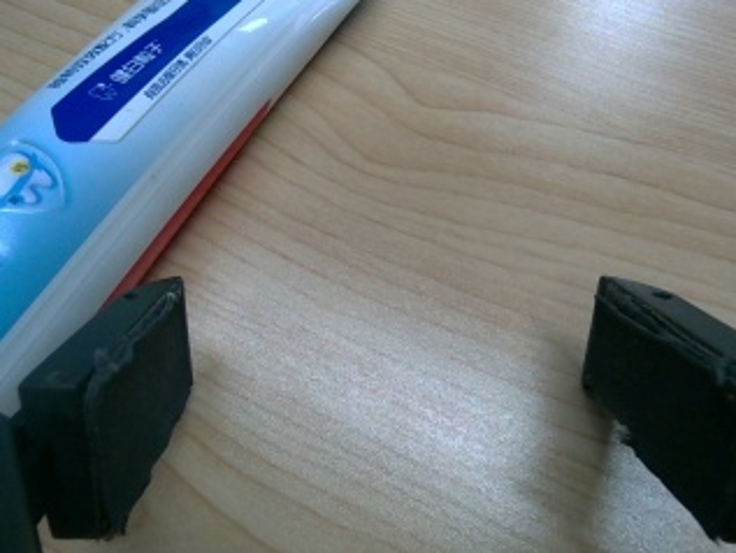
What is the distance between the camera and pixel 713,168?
Around 5.3 inches.
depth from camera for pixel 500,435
Around 4.0 inches.
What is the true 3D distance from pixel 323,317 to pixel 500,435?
Around 1.7 inches.
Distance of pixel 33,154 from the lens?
Around 3.4 inches.
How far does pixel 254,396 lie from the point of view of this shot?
Around 4.0 inches.
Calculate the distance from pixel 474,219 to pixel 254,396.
Around 2.6 inches.
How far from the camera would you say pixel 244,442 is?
Around 3.9 inches.
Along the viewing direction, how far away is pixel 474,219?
Around 4.9 inches.
